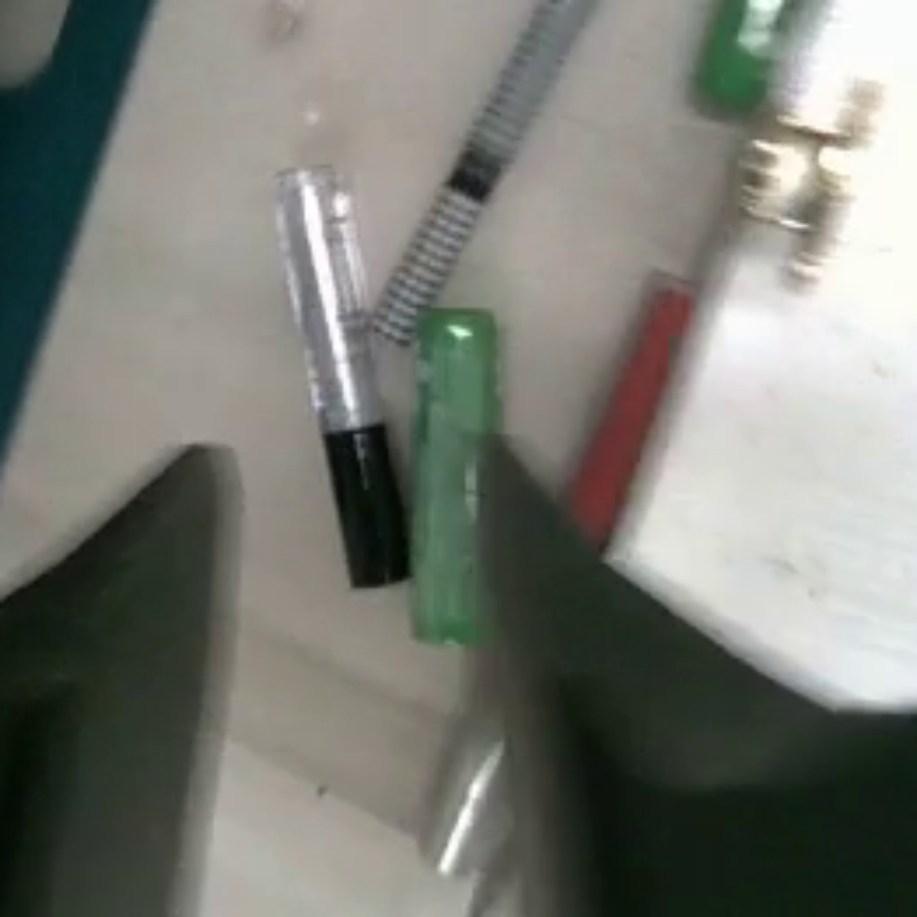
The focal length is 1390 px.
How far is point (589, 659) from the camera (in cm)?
8.5
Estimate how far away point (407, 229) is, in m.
0.31
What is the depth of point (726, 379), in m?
0.28
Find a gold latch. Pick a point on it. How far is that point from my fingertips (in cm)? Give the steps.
Where the fingertips would meet: pixel (346, 469), depth ≈ 14.9 cm
Gold latch: pixel (796, 166), depth ≈ 28.1 cm
Forward = object depth − fingertip depth = 28.1 − 14.9 = 13.2 cm
Right of the fingertips ≈ 8.7 cm
Down from the fingertips ≈ -4.4 cm
Total distance = √(forward² + right² + down²) = √(13.2² + 8.7² + (-4.4)²) = 16.4 cm
